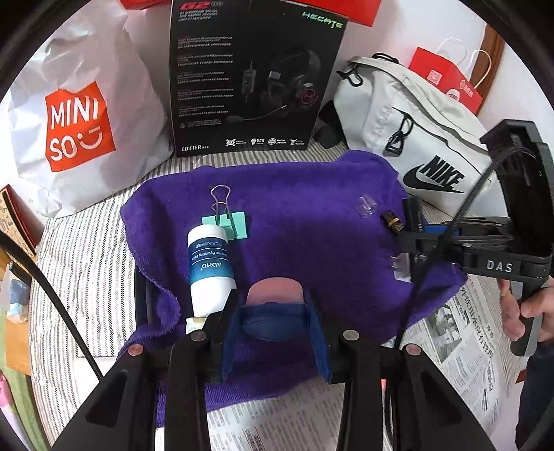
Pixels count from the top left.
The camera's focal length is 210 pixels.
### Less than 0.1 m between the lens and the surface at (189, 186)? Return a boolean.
False

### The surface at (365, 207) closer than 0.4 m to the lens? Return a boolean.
True

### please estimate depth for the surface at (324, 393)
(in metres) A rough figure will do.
0.14

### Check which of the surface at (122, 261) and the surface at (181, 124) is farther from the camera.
surface at (181, 124)

